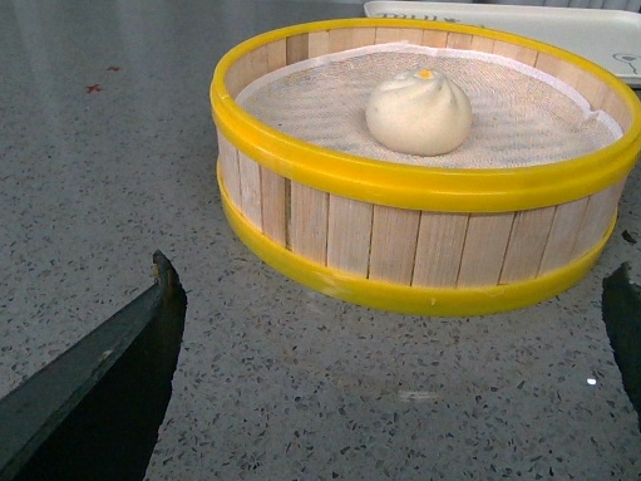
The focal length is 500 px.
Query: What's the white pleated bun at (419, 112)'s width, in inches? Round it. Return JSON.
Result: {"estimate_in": 2}
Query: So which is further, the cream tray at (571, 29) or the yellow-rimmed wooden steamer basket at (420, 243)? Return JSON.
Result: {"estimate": "cream tray"}
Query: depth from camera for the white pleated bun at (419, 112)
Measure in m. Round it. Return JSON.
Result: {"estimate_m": 0.25}
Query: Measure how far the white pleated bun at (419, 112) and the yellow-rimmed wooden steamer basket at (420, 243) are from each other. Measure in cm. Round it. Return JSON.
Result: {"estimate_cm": 9}
